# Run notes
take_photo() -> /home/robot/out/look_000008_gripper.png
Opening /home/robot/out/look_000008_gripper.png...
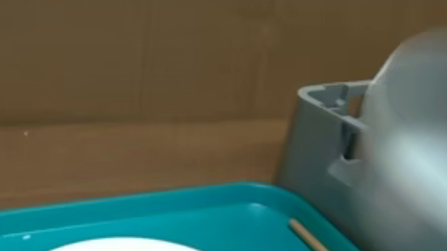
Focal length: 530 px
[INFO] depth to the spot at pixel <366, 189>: 42.2 cm
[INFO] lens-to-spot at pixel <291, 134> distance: 49.3 cm
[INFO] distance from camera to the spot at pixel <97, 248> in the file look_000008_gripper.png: 35.1 cm
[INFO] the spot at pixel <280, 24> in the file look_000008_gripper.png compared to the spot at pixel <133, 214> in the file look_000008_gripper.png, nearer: The spot at pixel <133, 214> in the file look_000008_gripper.png
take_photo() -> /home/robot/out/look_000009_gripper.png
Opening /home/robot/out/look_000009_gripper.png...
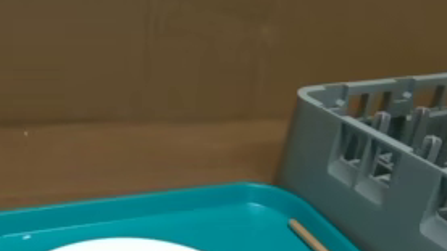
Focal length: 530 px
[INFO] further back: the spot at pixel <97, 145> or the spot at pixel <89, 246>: The spot at pixel <97, 145>
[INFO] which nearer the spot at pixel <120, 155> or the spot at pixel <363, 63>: The spot at pixel <120, 155>
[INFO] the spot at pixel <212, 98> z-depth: 65.8 cm
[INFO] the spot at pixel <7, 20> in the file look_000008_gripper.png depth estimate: 54.0 cm
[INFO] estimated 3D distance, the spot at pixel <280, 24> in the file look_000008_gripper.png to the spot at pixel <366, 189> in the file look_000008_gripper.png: 28.8 cm
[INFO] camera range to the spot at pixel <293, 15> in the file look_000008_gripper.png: 65.1 cm
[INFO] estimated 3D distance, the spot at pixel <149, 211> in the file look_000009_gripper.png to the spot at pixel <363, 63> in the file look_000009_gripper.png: 39.7 cm
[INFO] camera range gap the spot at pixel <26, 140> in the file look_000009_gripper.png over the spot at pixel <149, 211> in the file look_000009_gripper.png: 11.2 cm
